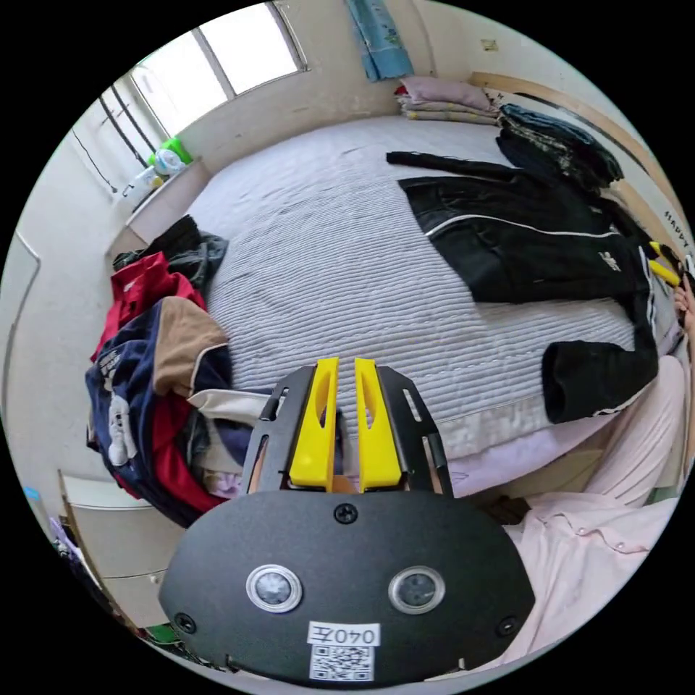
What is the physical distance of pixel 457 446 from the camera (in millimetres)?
208

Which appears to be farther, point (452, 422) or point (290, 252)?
point (290, 252)

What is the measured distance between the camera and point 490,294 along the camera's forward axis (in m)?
0.251

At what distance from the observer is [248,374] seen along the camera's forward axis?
0.977ft

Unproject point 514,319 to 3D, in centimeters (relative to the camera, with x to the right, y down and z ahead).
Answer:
(24.0, -5.0, 24.2)

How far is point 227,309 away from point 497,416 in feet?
1.623

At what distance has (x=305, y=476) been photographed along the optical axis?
0.199 feet

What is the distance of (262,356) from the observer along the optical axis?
1.001 feet

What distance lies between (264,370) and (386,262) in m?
0.263

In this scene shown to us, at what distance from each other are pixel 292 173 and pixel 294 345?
0.815m

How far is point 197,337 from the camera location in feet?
0.875

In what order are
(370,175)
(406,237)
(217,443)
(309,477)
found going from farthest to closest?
(370,175), (406,237), (217,443), (309,477)

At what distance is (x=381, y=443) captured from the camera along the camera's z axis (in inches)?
2.90

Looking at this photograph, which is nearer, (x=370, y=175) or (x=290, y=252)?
(x=290, y=252)

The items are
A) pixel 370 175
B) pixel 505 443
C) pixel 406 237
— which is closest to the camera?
pixel 505 443

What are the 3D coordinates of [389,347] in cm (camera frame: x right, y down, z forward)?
(4.9, -0.7, 26.6)

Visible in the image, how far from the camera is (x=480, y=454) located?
202 millimetres

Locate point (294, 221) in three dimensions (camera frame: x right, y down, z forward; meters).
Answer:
(-0.147, -0.337, 0.446)

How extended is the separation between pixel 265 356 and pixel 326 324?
11.0 centimetres

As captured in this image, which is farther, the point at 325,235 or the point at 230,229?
the point at 230,229

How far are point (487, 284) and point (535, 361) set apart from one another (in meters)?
0.131

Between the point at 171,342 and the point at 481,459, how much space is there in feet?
1.534

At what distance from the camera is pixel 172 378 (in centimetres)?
22.0
